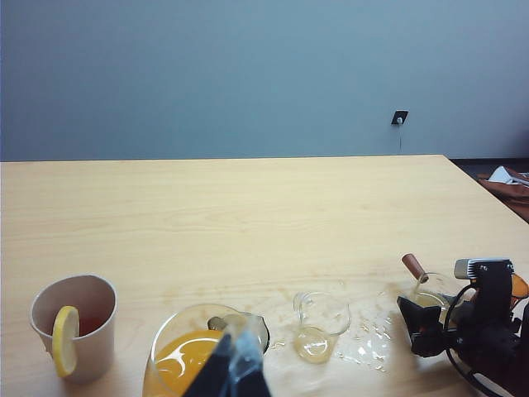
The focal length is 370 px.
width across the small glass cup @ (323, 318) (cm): 6.6
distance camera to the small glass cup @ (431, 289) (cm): 57.2
